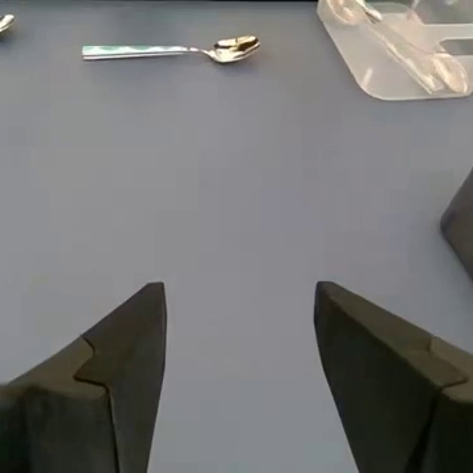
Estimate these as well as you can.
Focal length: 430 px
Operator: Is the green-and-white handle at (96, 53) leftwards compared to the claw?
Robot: yes
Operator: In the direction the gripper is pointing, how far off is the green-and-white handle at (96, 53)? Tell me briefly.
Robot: 0.37 m more.
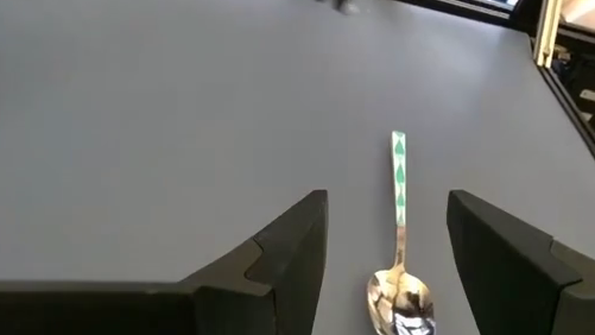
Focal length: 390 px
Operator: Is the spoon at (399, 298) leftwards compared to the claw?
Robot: no
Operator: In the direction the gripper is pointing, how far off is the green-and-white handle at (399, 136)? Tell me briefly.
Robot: 0.20 m more.
